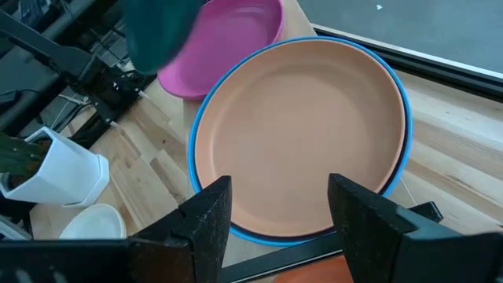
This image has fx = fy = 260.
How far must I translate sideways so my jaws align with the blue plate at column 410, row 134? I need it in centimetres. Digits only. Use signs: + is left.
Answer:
-9.8
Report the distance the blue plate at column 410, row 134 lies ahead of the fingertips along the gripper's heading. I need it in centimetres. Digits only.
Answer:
7.3
